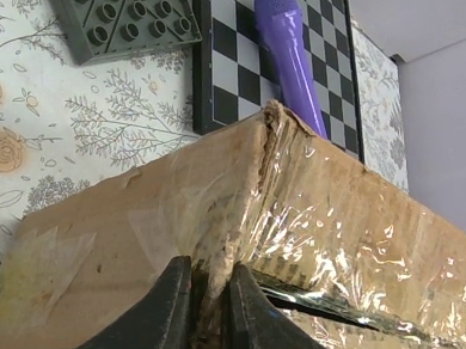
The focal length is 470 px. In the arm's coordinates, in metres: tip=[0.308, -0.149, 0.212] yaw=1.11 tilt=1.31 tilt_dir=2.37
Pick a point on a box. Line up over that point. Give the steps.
Box: at (262, 194)
Going straight down, the gripper lands at: (67, 293)
Offset right in the picture: about -0.002 m
Offset up in the picture: about 0.020 m
Picture right, in the arm's axes = (cos(yaw), sin(yaw)) = (cos(1.11), sin(1.11)) = (0.445, 0.896)
Picture up, in the arm's axes = (-sin(yaw), cos(yaw)) = (-0.896, 0.445)
Move = offset right * picture right + offset up * picture up = -0.002 * (0.445, 0.896) + 0.020 * (-0.896, 0.445) = (-0.019, 0.007) m
Target = tip + move = (0.308, -0.149) + (-0.019, 0.007) = (0.289, -0.142) m
Distance to move = sqrt((-0.019)^2 + 0.007^2) = 0.02025 m
Lined up to begin with (within 0.02 m)? 0.02025 >= 0.02, so no
